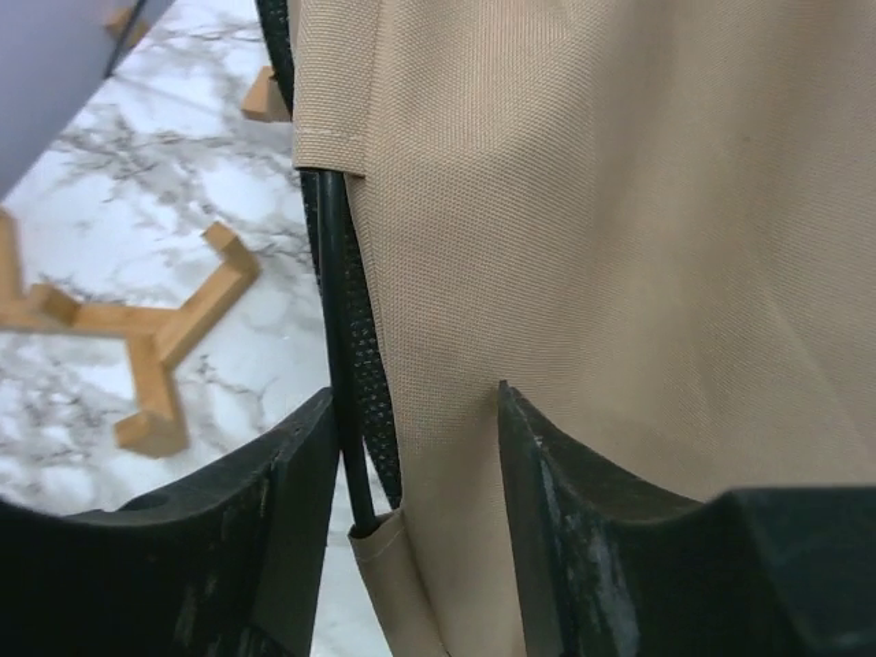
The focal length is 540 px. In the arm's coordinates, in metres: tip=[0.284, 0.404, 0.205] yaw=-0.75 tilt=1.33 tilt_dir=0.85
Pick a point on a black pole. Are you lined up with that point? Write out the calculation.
Black pole: at (336, 303)
Where the gripper would land if lowered straight down: (419, 402)
Error right in the picture ≈ -0.013 m
Error up in the picture ≈ 0.010 m
Picture right, in the arm's axes = (cos(yaw), sin(yaw)) = (cos(-0.75), sin(-0.75)) = (0.732, -0.682)
Picture up, in the arm's axes = (-sin(yaw), cos(yaw)) = (0.682, 0.732)
Move = error right × picture right + error up × picture up = -0.013 × (0.732, -0.682) + 0.010 × (0.682, 0.732) = (-0.003, 0.016) m
New position = tip + move = (0.284, 0.404) + (-0.003, 0.016) = (0.281, 0.420) m
Length of the move = √((-0.003)² + 0.016²) = 0.016 m
Lined up (within 0.02 m)? 0.016 < 0.02, so yes
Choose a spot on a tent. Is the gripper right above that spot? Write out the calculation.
Tent: at (616, 205)
Where the gripper would land if lowered straight down: (419, 402)
Error right in the picture ≈ 0.058 m
Error up in the picture ≈ 0.050 m
Picture right, in the arm's axes = (cos(yaw), sin(yaw)) = (cos(-0.75), sin(-0.75)) = (0.732, -0.682)
Picture up, in the arm's axes = (-sin(yaw), cos(yaw)) = (0.682, 0.732)
Move = error right × picture right + error up × picture up = 0.058 × (0.732, -0.682) + 0.050 × (0.682, 0.732) = (0.077, -0.003) m
New position = tip + move = (0.284, 0.404) + (0.077, -0.003) = (0.361, 0.401) m
Length of the move = √(0.077² + (-0.003)²) = 0.077 m
Lined up (within 0.02 m)? 0.077 ≥ 0.02, so no
